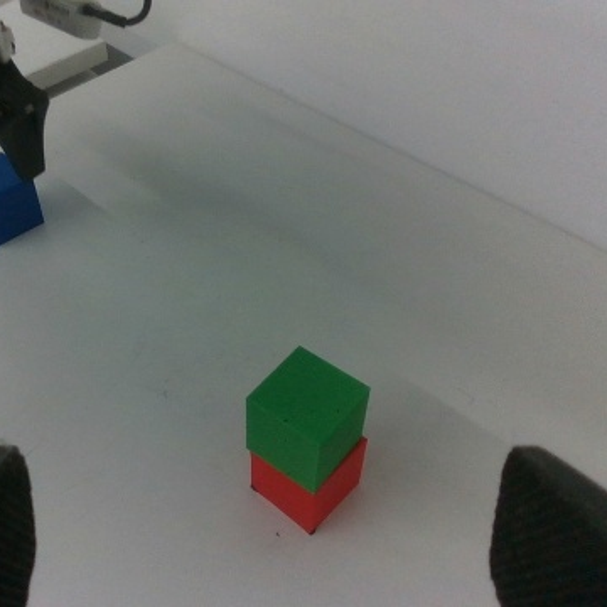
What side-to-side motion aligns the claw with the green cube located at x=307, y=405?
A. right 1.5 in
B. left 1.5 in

A

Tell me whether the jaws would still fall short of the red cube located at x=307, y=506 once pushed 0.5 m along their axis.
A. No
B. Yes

A

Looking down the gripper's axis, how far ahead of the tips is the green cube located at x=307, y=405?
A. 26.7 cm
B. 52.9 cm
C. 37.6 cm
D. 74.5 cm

A

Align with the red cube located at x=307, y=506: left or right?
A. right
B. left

A

